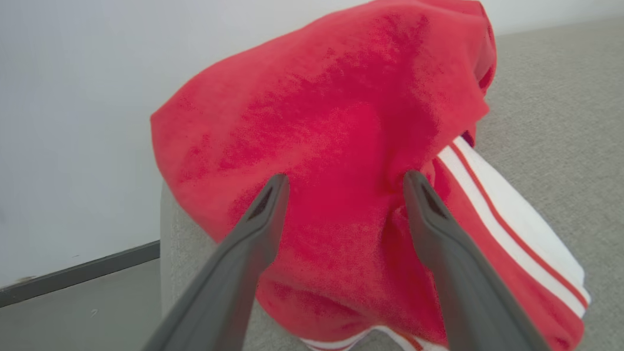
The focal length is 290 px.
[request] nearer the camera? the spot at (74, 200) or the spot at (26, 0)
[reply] spot at (26, 0)
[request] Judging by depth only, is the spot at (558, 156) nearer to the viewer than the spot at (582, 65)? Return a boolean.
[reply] True
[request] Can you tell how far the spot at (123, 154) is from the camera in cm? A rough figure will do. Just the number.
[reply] 46
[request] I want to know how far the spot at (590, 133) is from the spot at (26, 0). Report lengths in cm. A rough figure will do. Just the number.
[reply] 53
